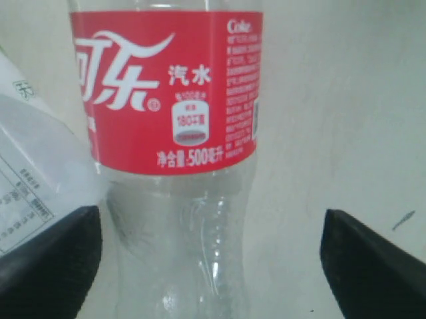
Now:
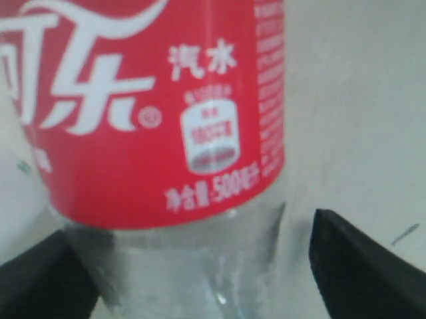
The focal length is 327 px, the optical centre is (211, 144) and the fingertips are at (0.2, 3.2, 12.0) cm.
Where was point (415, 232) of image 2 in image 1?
[412, 218]
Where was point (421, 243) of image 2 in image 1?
[418, 228]
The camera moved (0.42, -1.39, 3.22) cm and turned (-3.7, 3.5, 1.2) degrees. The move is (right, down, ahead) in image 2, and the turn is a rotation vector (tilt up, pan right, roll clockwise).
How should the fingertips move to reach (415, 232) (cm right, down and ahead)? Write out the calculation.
Same point in image 1: (412, 218)
Lens distortion: small
Corrected for the turn = (412, 218) rotated by (3.7, -3.5, -1.2) degrees = (385, 190)
Shift in y = 190 − 232 = -42 px
Pixels from centre = 190 − 144 = 46 px
Depth = (focal length × move down − pixels from centre × move ahead) / shift = (327 × (-1.39) − 46 × 3.22) / (-42) = (-454.53 − 148.12) / (-42) = -602.65 / (-42) = 14.3 cm
Right of the camera ≈ 8.7 cm
Down from the camera ≈ 3.8 cm
From the fingertips = (right, down, depth) − fingertips = (8.7, 3.8, 14.3) − (0.2, 3.2, 12.0) = (8.5, 0.6, 2.3) cm
Would closing now pinch that exact spot? no
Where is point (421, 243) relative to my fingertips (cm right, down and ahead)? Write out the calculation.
Same point in image 1: (418, 228)
Lens distortion: small
Corrected for the turn = (418, 228) rotated by (3.7, -3.5, -1.2) degrees = (390, 199)
Shift in y = 199 − 243 = -44 px
Pixels from centre = 199 − 144 = 55 px
Depth = (focal length × move down − pixels from centre × move ahead) / shift = (327 × (-1.39) − 55 × 3.22) / (-44) = (-454.53 − 177.1) / (-44) = -631.63 / (-44) = 14.4 cm
Right of the camera ≈ 9.1 cm
Down from the camera ≈ 4.3 cm
From the fingertips = (right, down, depth) − fingertips = (9.1, 4.3, 14.4) − (0.2, 3.2, 12.0) = (8.9, 1.1, 2.4) cm
Would closing now pinch that exact spot? no
